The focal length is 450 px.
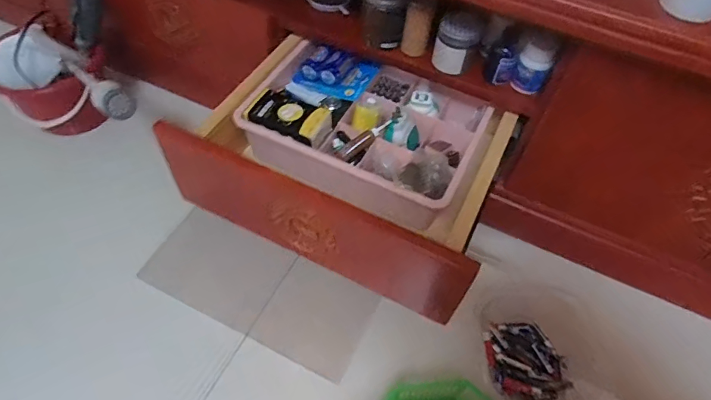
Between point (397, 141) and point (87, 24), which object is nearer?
point (397, 141)

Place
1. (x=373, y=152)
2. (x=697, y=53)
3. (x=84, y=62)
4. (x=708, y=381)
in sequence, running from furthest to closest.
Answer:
(x=84, y=62) → (x=708, y=381) → (x=373, y=152) → (x=697, y=53)

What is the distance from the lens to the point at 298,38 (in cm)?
70.6

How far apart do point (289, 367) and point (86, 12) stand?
2.256 feet

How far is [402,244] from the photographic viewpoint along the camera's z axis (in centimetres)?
49.6

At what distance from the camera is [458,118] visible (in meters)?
0.792

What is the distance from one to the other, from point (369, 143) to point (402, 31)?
16.0cm

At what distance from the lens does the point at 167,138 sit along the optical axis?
1.830 ft

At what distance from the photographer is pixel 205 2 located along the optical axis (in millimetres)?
737

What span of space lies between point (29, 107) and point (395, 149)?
65.8 centimetres

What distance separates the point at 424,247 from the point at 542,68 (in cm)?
28.7

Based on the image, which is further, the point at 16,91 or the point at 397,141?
the point at 16,91

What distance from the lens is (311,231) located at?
0.557 metres

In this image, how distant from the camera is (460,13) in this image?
597 mm

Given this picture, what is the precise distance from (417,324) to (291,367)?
7.43 inches

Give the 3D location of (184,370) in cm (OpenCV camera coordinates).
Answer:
(-31.0, 30.9, 82.2)

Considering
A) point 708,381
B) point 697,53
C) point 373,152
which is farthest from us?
point 708,381

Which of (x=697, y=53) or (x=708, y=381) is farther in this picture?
(x=708, y=381)

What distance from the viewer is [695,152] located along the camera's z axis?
62.2 centimetres

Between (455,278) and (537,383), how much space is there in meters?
0.258

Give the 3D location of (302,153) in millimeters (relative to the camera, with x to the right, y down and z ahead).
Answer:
(-68, -61, 588)

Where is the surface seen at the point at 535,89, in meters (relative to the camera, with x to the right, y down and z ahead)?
(0.237, -0.146, 0.599)

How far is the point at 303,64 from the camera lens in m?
0.694
